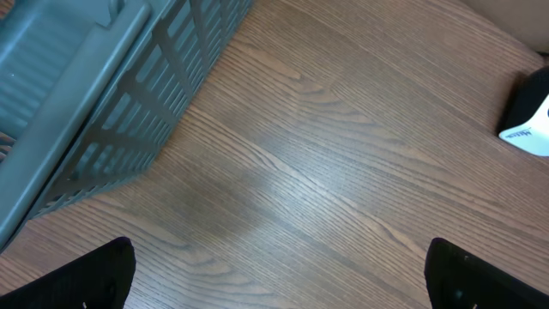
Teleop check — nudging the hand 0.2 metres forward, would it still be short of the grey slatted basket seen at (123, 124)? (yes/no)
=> No
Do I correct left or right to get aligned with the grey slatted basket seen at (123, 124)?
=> Left
